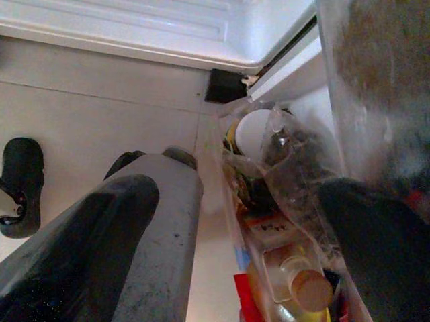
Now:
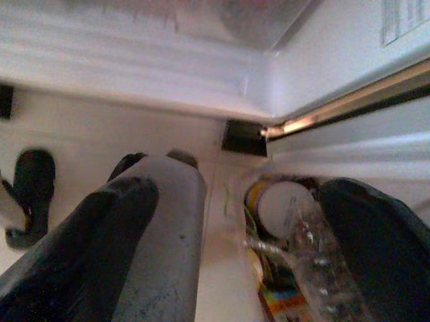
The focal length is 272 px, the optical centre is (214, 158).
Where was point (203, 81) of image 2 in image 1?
[184, 23]
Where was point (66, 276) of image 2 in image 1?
on the gripper
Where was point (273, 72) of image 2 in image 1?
[252, 14]
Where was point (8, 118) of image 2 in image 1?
out of view
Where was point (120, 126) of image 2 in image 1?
[106, 73]
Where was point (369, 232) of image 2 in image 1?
on the gripper
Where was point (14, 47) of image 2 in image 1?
out of view
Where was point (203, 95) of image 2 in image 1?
[184, 38]
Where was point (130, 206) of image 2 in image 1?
on the gripper
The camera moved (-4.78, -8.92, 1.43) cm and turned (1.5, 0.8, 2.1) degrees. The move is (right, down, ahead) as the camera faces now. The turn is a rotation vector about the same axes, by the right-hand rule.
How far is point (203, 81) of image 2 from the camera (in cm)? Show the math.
Same point in image 1: (184, 23)
Lens distortion: small
With the camera's turn undone = (184, 23) rotated by (-1.5, -0.8, -2.1) degrees = (176, 33)
Shift in y = 33 − 81 = -48 px
Pixels from centre = 33 − 158 = -125 px
Depth = (focal length × move down − pixels from centre × move ahead) / shift = (272 × (-8.92) − (-125) × 1.43) / (-48) = (-2426.24 − (-178.75)) / (-48) = -2247.49 / (-48) = 46.8 cm
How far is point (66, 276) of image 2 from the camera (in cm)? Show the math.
Same point in image 1: it moves with the camera, so can't triangulate
Depth ≈ 5.7 cm
